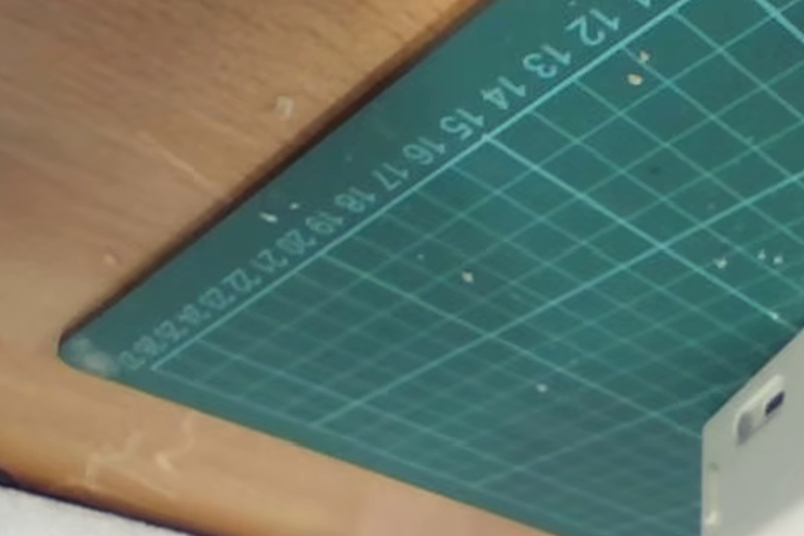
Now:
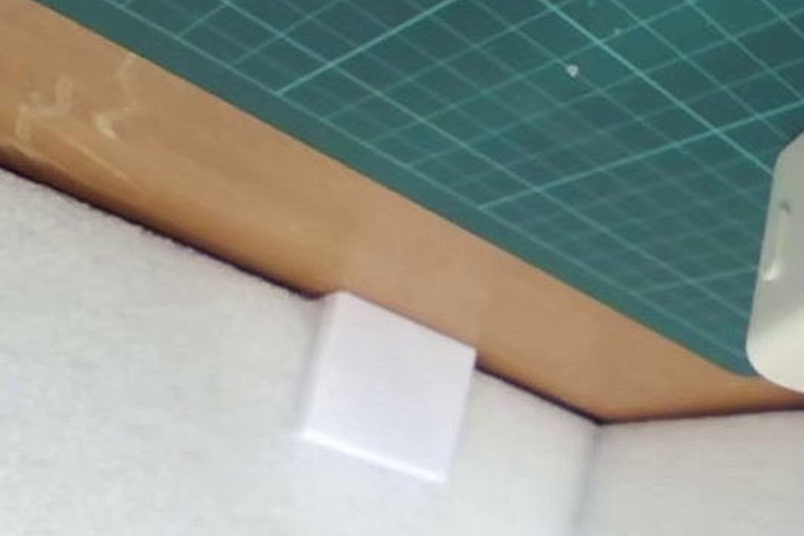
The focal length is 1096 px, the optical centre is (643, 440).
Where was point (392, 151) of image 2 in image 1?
[402, 454]
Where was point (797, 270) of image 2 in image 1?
[729, 515]
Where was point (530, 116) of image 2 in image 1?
[512, 420]
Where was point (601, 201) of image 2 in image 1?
[571, 470]
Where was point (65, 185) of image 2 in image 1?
[121, 509]
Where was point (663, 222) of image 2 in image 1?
[621, 479]
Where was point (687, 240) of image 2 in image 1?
[642, 490]
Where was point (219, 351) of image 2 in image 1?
out of view
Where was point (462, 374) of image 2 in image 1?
out of view
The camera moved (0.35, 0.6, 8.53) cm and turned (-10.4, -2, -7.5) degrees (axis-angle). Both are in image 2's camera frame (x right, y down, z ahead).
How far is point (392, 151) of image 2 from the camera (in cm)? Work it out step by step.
Same point in image 1: (402, 454)
Lens distortion: small
With the camera's turn undone = (402, 454) rotated by (10.4, 2, 7.5) degrees = (451, 225)
Shift in y = 225 - 151 = 74 px
Pixels from centre = 225 - 440 = -215 px
Depth = (focal length * move down - pixels from centre * move ahead) / shift = (1096 * 0.6 - (-215) * 8.53) / 74 = (657.6 - (-1833.95)) / 74 = 2491.55 / 74 = 33.7 cm
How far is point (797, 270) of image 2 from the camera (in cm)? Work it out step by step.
Same point in image 1: (729, 515)
Lens distortion: small
With the camera's turn undone = (729, 515) rotated by (10.4, 2, 7.5) degrees = (770, 329)
Shift in y = 329 - 270 = 59 px
Pixels from centre = 329 - 440 = -111 px
Depth = (focal length * move down - pixels from centre * move ahead) / shift = (1096 * 0.6 - (-111) * 8.53) / 59 = (657.6 - (-946.83)) / 59 = 1604.43 / 59 = 27.2 cm
